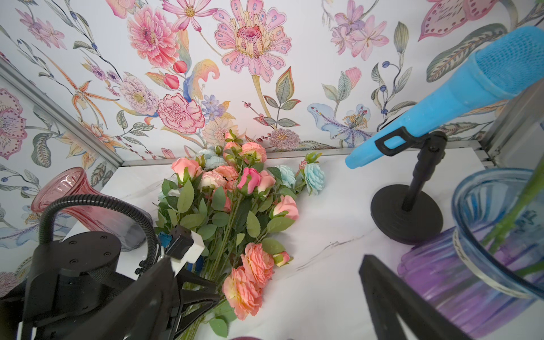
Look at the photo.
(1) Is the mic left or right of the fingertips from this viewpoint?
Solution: right
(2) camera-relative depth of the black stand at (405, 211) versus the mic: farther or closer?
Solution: farther
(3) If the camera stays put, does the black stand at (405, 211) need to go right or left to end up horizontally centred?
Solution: left
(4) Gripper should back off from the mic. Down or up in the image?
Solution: down
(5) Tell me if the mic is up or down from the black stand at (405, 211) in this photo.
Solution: up
